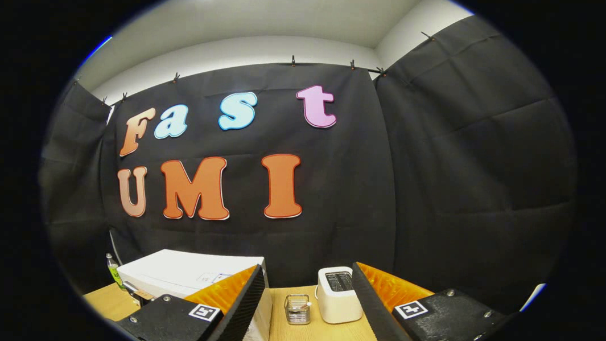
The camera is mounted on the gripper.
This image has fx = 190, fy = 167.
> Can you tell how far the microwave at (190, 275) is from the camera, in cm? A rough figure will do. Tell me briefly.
The microwave at (190, 275) is at a depth of 34 cm.
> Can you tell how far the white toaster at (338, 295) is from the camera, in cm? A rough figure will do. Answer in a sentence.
The white toaster at (338, 295) is at a depth of 36 cm.
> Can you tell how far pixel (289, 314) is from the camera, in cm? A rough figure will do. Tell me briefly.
Pixel (289, 314) is at a depth of 39 cm.
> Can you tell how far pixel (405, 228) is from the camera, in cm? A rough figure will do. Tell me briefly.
Pixel (405, 228) is at a depth of 74 cm.
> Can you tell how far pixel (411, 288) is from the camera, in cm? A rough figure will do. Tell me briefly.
Pixel (411, 288) is at a depth of 8 cm.
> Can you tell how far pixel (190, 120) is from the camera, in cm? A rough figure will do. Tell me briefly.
Pixel (190, 120) is at a depth of 78 cm.
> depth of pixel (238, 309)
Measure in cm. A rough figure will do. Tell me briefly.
The scene depth at pixel (238, 309) is 7 cm.
